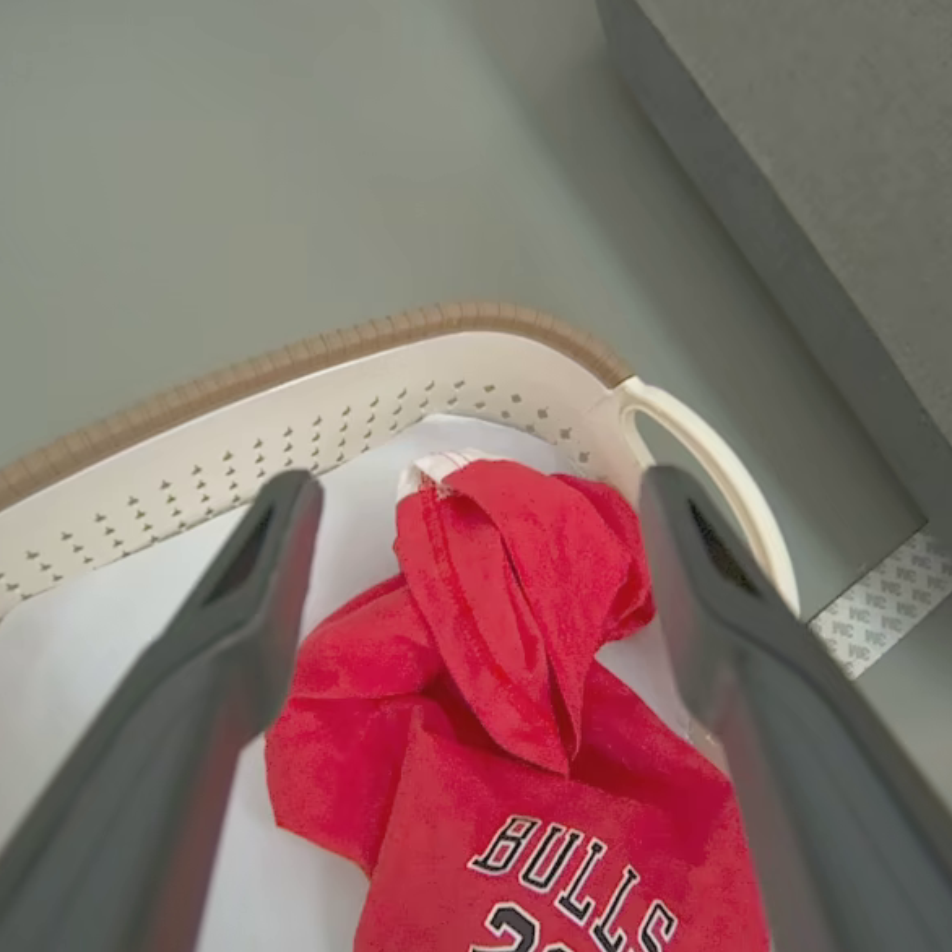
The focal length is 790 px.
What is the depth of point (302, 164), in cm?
49.0
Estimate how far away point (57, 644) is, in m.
0.310
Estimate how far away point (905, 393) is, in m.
0.416
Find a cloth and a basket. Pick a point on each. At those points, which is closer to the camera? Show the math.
Cloth: at (481, 769), depth ≈ 26.0 cm
Basket: at (171, 463), depth ≈ 28.9 cm
Compare the depths: 26.0 < 28.9
Answer: cloth
